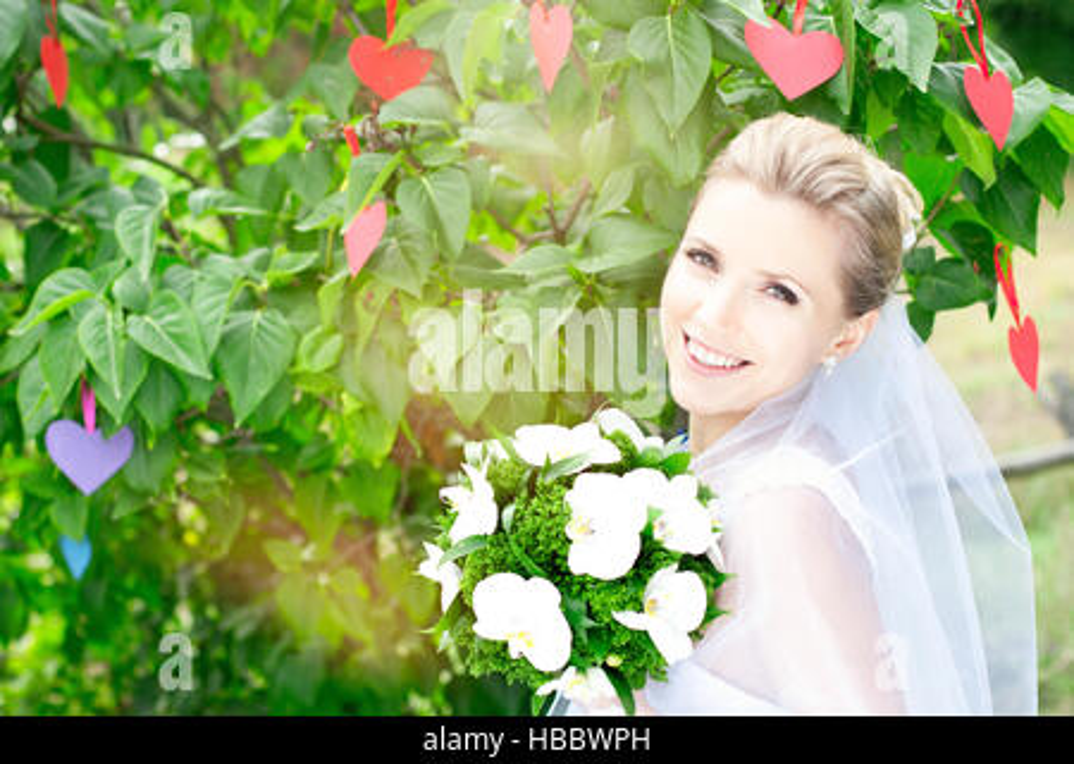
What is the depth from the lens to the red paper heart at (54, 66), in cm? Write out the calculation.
Opposite edges: (44, 35), (63, 103)
Real size across the line of sight ≈ 10.8 cm
Size in the image = sqrt((63 - 44)^2 + (103 - 35)^2) = 71 px
Focal length ≈ 1100 px
Depth = focal length * real size / size in the image = 1100 * 10.8 / 71 = 167.3 cm
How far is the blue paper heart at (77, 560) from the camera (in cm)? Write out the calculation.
Opposite edges: (75, 539), (75, 579)
Real size across the line of sight ≈ 7.1 cm
Size in the image = 579 - 539 = 40 px
Depth = focal length * real size / size in the image = 1100 * 7.1 / 40 = 195.2 cm
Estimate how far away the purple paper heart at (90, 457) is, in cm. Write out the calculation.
Opposite edges: (45, 445), (134, 445)
Real size across the line of sight ≈ 13.2 cm
Size in the image = 134 - 45 = 89 px
Depth = focal length * real size / size in the image = 1100 * 13.2 / 89 = 163.1 cm
